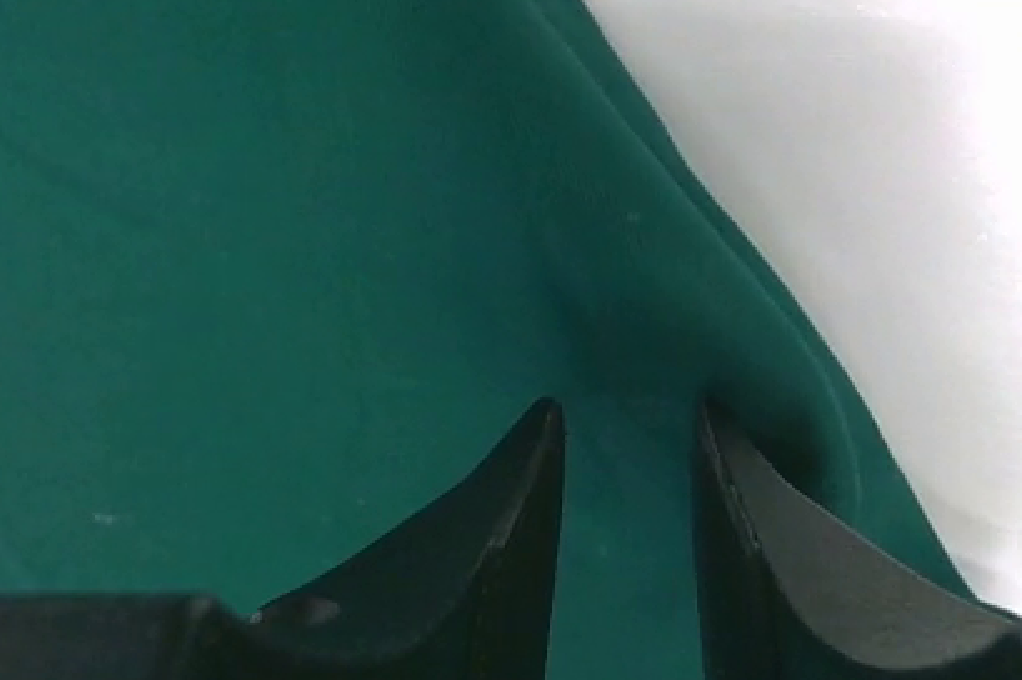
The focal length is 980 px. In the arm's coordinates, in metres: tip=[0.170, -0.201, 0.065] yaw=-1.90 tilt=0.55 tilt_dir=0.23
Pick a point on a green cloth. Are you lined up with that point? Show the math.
Green cloth: pixel (243, 166)
Spot straight below the gripper: (677, 356)
Error right in the image ≈ -0.075 m
Error up in the image ≈ 0.031 m
Image right, in the arm's axes = (cos(yaw), sin(yaw)) = (cos(-1.90), sin(-1.90)) = (-0.323, -0.946)
Image up, in the arm's axes = (-sin(yaw), cos(yaw)) = (0.946, -0.323)
Move = error right · image right + error up · image up = -0.075 · (-0.323, -0.946) + 0.031 · (0.946, -0.323) = (0.054, 0.061) m
Goal = tip + move = (0.170, -0.201) + (0.054, 0.061) = (0.224, -0.140) m
Distance to move = √(0.054² + 0.061²) = 0.081 m
Lined up (within 0.02 m)? 0.081 ≥ 0.02, so no
